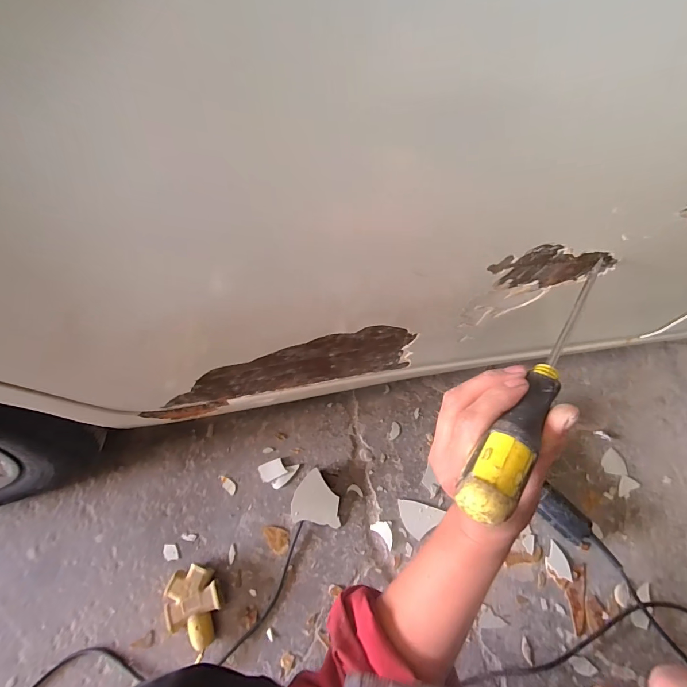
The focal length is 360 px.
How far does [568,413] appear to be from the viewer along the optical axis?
216 millimetres

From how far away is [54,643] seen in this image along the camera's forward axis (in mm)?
577

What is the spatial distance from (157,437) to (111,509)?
0.484 ft

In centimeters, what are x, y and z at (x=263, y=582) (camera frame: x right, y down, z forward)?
(-13.9, 41.3, 62.7)

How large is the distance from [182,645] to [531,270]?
0.739 m

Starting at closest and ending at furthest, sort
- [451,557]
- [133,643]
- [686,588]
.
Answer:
[451,557] < [133,643] < [686,588]

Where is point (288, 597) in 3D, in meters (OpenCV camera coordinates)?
(-0.095, 0.435, 0.621)

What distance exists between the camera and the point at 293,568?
2.099 feet

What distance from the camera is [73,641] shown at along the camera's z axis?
0.583 metres

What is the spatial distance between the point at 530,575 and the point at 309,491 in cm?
41.7

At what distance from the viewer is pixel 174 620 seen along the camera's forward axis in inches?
22.41

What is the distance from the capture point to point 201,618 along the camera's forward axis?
1.872 feet

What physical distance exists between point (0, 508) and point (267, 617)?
53.1 cm

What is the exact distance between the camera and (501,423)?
220 millimetres

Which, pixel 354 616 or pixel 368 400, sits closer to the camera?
pixel 354 616

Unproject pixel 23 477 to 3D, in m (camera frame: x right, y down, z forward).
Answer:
(-0.512, 0.215, 0.581)

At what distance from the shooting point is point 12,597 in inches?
23.83

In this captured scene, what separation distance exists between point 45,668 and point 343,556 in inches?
19.19

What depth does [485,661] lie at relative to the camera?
577 mm

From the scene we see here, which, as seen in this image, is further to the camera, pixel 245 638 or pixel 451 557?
pixel 245 638

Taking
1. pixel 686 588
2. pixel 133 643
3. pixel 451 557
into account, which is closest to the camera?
pixel 451 557

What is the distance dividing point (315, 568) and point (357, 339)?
1.614 ft

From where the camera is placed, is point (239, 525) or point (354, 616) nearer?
point (354, 616)
